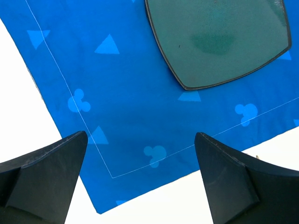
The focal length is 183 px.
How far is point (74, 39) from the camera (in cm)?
26.2
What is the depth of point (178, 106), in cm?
27.6
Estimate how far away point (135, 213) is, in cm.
29.4
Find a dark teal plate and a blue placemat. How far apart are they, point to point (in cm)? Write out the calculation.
Dark teal plate: pixel (219, 42), depth ≈ 26.0 cm
Blue placemat: pixel (121, 93), depth ≈ 27.2 cm
Difference across the image ≈ 15.9 cm
Depth difference = 27.2 - 26.0 = 1.2 cm
Straight-line distance = √(difference across the image² + depth difference²) = √(15.9² + 1.2²) = 15.9 cm
